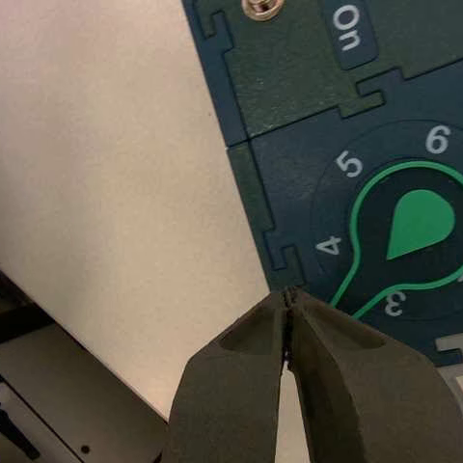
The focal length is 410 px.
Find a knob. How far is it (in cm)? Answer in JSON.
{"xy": [422, 225], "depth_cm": 13.2}
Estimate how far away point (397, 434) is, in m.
0.070
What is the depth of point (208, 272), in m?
0.269
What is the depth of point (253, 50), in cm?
16.4
